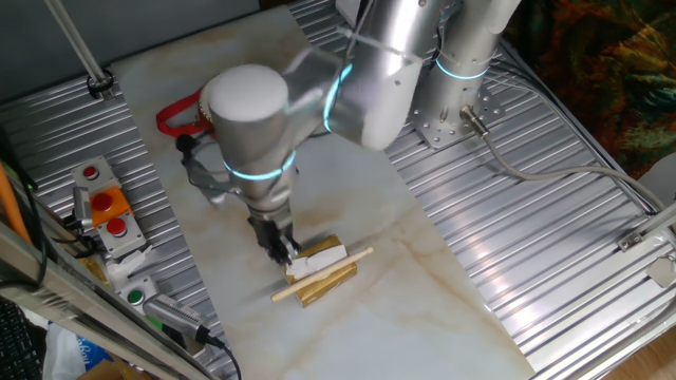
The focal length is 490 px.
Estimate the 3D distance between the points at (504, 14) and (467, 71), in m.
0.163
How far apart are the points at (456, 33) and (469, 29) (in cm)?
3.2
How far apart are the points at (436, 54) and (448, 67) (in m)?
0.043
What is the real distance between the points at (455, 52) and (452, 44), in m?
0.018
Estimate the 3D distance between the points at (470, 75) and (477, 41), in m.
0.102
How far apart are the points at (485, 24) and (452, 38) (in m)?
0.082
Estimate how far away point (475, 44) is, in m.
0.995
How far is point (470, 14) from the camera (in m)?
0.943
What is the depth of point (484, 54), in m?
1.025
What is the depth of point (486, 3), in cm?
89.4
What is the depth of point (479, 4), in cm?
90.8
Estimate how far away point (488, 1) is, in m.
0.887
